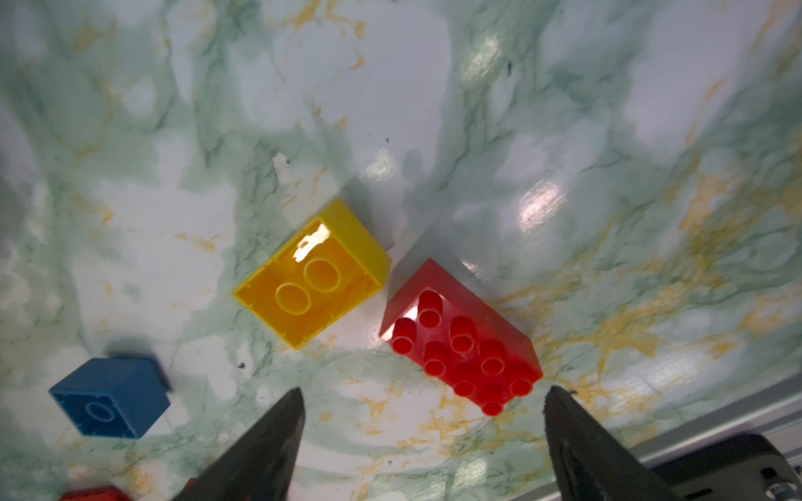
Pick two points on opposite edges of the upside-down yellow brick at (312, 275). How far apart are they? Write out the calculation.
Actual size ≈ 3.1 cm
Endpoints: (285, 244), (346, 312)
Apparent size = √((346 - 285)² + (312 - 244)²) = 91 px
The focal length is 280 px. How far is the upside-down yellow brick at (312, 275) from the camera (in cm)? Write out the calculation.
Distance from the camera = focal length × actual size / apparent size = 280 × 3.1 / 91 = 9.5 cm
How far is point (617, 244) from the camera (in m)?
0.111
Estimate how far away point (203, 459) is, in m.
0.186
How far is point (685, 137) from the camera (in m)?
0.095
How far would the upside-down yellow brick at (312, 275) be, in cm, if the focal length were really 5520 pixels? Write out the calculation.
Distance from the camera = focal length × actual size / apparent size = 5520 × 3.1 / 91 = 188.0 cm
